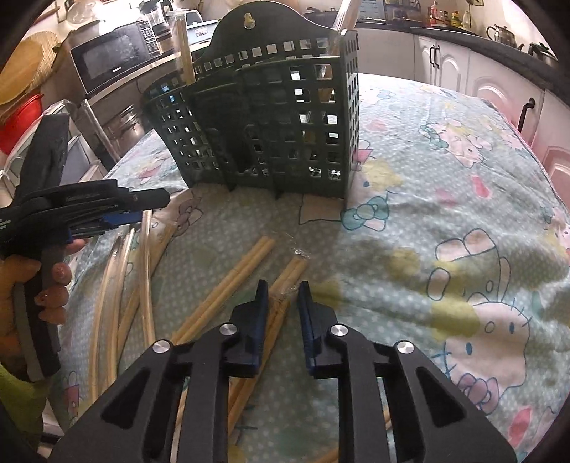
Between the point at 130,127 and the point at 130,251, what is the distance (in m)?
0.863

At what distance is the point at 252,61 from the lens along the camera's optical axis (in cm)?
15.2

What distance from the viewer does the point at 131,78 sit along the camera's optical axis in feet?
1.972

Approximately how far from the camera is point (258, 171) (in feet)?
0.572

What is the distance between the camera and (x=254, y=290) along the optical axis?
0.133m

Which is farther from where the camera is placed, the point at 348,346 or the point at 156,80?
the point at 156,80

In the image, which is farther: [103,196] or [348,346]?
[103,196]

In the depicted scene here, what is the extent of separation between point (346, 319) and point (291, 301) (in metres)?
0.034

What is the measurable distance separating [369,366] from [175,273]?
14.6cm

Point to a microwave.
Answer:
(110, 60)

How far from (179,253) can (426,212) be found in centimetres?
19.7

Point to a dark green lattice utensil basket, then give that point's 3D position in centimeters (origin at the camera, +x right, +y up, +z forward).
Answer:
(270, 124), at (-0.8, 7.2, 13.1)

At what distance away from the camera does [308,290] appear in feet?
0.361

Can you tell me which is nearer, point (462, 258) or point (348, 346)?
point (348, 346)

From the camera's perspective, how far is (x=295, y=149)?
0.467 feet

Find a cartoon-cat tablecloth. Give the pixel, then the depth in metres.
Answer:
(445, 213), 0.135 metres

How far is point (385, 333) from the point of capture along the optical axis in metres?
0.101

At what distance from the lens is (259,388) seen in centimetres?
9.7

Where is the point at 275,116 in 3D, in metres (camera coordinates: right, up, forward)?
(-0.005, 0.074, 0.124)

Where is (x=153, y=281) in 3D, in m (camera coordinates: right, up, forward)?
(-0.106, -0.038, 0.153)
